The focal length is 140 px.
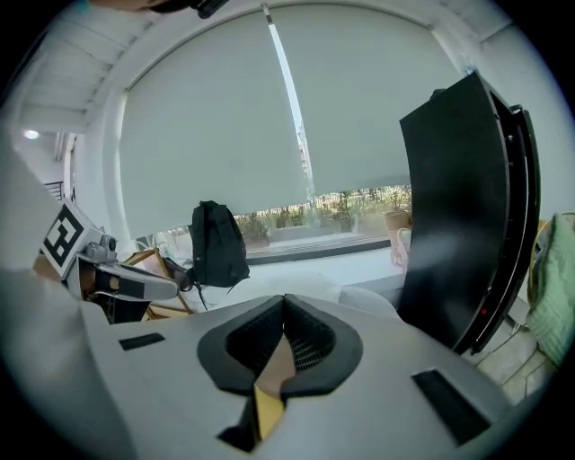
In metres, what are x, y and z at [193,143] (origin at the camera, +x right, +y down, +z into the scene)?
(-0.598, -0.541, 0.688)

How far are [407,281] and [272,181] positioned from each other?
839mm

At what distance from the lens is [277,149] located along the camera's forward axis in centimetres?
67.3

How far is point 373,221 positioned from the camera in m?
0.902

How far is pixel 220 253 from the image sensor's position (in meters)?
0.694

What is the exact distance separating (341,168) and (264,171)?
0.414 m

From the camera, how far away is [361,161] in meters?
0.612

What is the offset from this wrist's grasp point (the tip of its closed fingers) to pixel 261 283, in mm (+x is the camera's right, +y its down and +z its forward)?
(-90, 171, 402)

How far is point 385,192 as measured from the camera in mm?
827

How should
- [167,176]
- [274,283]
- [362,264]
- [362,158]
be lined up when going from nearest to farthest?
[274,283]
[362,158]
[362,264]
[167,176]

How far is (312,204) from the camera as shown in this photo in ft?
2.827

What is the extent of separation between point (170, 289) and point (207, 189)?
0.783 metres

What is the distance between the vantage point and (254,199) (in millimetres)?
762

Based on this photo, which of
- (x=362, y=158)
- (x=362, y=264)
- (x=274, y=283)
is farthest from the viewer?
(x=362, y=264)

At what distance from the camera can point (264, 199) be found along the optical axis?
0.756 m

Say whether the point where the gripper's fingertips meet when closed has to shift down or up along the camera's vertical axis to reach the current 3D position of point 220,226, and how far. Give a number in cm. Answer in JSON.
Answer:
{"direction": "up", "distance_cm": 5.4}

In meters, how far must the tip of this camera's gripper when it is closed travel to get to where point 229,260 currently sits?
0.665

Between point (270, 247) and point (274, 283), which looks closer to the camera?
point (274, 283)

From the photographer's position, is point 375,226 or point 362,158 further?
point 375,226

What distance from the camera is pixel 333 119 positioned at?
0.575 m

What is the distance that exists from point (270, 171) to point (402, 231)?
751 millimetres

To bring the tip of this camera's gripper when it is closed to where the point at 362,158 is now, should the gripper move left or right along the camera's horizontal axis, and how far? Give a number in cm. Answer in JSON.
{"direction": "right", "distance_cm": 40.6}

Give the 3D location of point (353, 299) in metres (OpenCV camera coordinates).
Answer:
(0.241, 0.261, 0.421)

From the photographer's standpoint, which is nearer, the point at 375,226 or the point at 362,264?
the point at 362,264

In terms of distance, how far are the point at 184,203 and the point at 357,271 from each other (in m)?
1.143

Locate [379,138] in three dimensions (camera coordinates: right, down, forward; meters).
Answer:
(0.503, -0.477, 0.566)

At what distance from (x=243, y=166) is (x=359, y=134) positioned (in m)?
0.657
